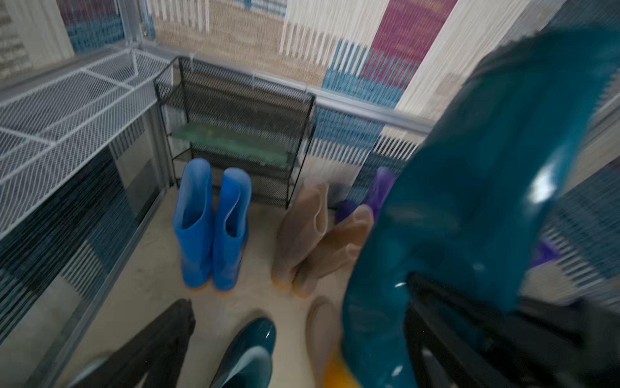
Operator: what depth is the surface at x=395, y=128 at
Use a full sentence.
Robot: Looking through the camera, the surface at x=395, y=128 is about 62.8 cm away.
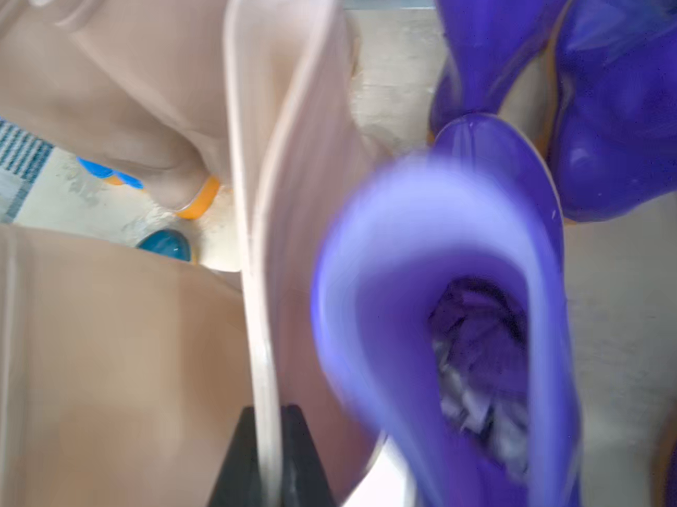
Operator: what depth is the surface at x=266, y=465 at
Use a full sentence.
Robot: Looking through the camera, the surface at x=266, y=465 is about 7.5 cm away.
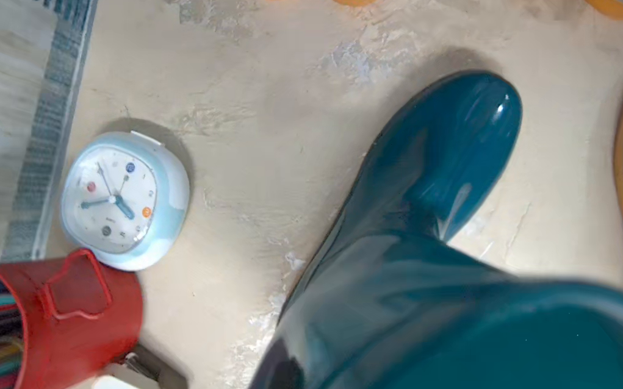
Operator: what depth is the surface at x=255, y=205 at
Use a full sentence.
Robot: Looking through the camera, the surface at x=255, y=205 is about 34.6 cm away.
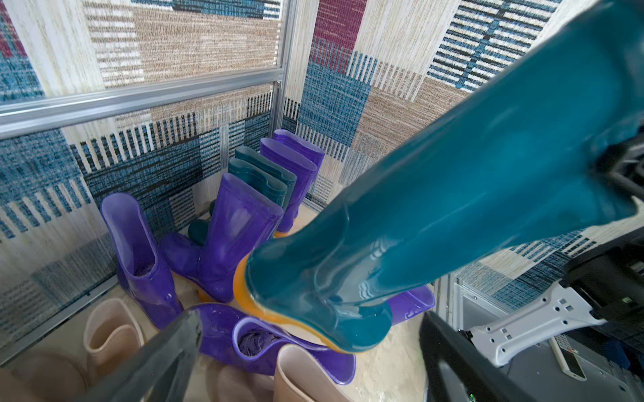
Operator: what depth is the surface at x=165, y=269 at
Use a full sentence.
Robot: Looking through the camera, the surface at x=165, y=269 is about 33.1 cm away.
